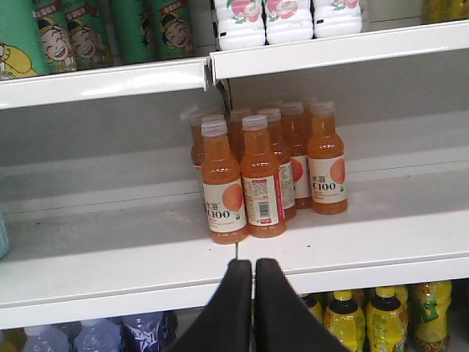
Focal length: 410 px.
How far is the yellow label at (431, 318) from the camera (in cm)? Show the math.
Real size ~ 5.7 cm
Edges: (414, 318), (446, 318)
Size in pixels = 446 - 414 = 32 px
Distance = focal length * real size / size in pixels = 410 * 5.7 / 32 = 73.0 cm
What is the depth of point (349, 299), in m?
0.674
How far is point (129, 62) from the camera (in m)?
0.758
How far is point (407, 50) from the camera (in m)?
0.461
